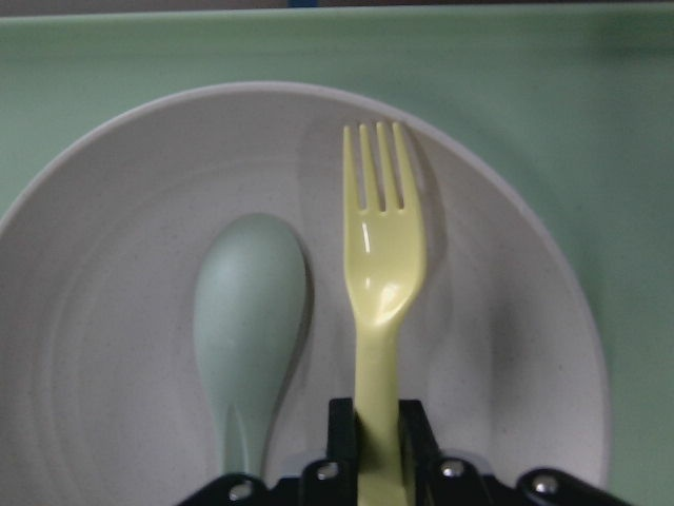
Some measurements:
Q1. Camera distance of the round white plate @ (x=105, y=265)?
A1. 16.0 cm or so.

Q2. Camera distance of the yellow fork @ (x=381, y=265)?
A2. 15.0 cm or so.

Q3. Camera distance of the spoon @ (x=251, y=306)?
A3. 14.7 cm or so.

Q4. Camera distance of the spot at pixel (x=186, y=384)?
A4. 16.6 cm or so.

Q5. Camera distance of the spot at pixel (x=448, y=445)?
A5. 15.9 cm or so.

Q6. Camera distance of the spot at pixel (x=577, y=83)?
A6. 15.3 cm or so.

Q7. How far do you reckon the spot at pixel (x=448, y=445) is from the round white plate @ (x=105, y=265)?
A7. Just about 12.6 cm.

